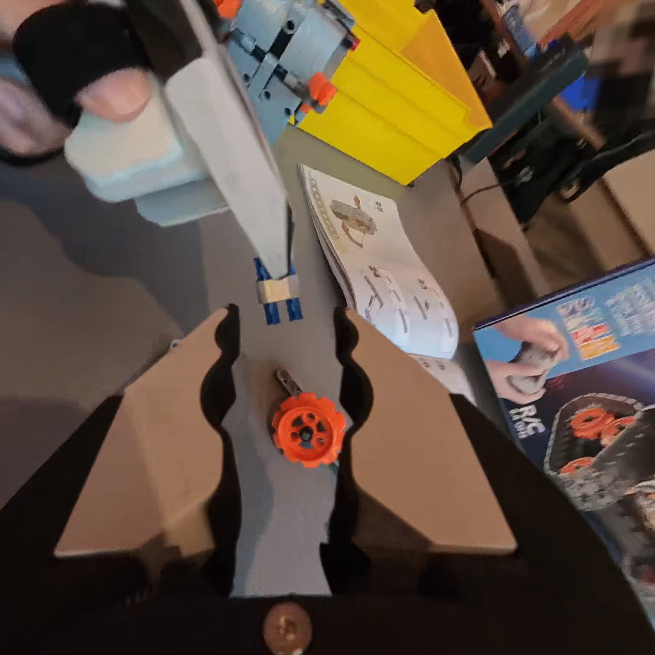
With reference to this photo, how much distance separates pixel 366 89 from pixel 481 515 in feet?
1.269

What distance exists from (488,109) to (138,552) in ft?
2.492

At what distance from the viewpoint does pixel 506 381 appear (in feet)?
1.164

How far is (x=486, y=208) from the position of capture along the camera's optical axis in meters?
0.640

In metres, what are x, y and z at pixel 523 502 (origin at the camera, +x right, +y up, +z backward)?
(0.033, -0.030, -0.071)

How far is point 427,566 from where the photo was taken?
0.208 feet

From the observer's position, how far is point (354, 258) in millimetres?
330

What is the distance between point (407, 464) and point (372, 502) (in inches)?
0.44

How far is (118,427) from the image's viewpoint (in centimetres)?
8.1

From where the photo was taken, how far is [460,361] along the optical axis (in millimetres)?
388

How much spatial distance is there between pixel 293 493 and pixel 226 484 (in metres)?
0.156

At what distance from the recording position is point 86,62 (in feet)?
0.377

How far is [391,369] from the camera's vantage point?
102mm

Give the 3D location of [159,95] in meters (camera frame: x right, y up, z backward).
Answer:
(-0.052, 0.070, -0.125)

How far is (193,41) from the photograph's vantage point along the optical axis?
11.2 cm

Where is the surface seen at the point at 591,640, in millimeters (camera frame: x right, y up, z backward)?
(34, -40, -54)

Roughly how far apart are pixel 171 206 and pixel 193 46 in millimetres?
63
